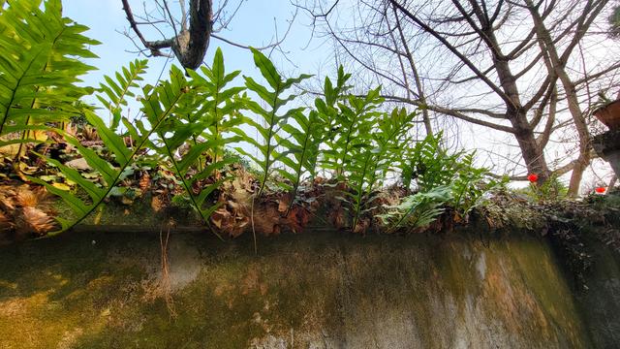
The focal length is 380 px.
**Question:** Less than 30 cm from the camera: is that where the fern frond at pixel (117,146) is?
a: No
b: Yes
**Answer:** a

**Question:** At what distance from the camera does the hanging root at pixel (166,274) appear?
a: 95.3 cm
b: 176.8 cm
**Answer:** a

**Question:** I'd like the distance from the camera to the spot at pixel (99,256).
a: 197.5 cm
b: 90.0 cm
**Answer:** b

